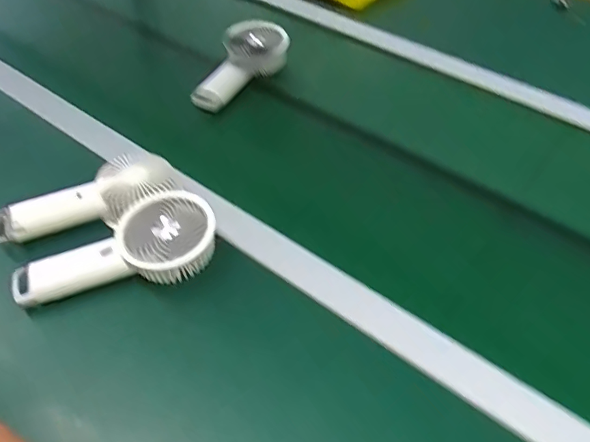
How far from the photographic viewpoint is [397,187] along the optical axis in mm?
805

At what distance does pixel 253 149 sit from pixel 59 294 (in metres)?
0.331

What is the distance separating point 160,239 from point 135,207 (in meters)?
0.045

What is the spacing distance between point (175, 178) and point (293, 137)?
0.258 metres

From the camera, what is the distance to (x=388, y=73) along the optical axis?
0.784 m

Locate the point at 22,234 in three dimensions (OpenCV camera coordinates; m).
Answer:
(-0.255, 0.012, 0.458)

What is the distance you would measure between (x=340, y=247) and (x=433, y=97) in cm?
28.6

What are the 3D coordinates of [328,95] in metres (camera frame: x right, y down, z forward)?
(0.052, -0.192, 0.747)

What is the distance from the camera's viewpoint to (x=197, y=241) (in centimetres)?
43.7

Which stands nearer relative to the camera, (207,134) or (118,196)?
(118,196)

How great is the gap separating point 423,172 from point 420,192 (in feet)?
0.117

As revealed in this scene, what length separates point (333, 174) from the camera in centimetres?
73.2

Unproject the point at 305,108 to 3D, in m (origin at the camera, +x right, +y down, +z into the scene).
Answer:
(0.016, -0.165, 0.720)

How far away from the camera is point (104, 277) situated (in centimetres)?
43.3

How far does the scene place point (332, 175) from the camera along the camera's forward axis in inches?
28.80

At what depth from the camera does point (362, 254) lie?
0.790 metres

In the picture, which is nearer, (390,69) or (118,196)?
(118,196)

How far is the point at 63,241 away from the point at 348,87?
1.612 ft

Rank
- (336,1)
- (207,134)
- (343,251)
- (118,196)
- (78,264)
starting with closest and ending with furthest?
(78,264), (118,196), (207,134), (343,251), (336,1)

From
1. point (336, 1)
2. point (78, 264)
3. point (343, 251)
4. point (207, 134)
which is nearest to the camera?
point (78, 264)

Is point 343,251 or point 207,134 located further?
point 343,251

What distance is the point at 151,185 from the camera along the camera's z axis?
476mm

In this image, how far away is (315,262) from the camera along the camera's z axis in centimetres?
52.3
